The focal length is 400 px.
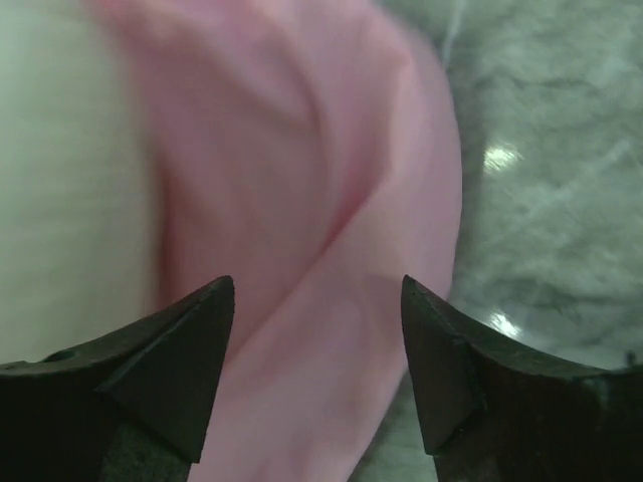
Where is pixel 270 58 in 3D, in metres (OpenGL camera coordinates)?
(-0.031, 0.095, -0.208)

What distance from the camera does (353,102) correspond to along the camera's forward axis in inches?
7.80

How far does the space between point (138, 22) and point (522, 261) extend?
0.803 feet

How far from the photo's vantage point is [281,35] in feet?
0.66

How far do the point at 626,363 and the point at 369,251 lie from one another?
4.57 inches

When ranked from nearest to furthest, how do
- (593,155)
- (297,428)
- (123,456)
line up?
(123,456) → (593,155) → (297,428)

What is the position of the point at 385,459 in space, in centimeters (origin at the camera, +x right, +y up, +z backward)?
(3.3, -13.1, -23.2)

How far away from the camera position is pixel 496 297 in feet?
0.61

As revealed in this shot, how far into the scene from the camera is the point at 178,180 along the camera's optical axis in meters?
0.24

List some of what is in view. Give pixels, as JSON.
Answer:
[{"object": "pillow", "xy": [60, 151]}]

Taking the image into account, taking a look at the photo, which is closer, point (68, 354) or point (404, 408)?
point (68, 354)

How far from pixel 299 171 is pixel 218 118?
57mm

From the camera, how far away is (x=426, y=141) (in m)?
0.18

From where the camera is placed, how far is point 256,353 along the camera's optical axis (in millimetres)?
221

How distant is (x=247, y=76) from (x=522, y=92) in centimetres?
13.8

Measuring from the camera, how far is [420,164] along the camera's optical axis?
0.18 metres

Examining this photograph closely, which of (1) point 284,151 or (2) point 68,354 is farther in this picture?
(1) point 284,151

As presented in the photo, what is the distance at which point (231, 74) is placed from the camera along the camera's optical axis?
0.22 meters
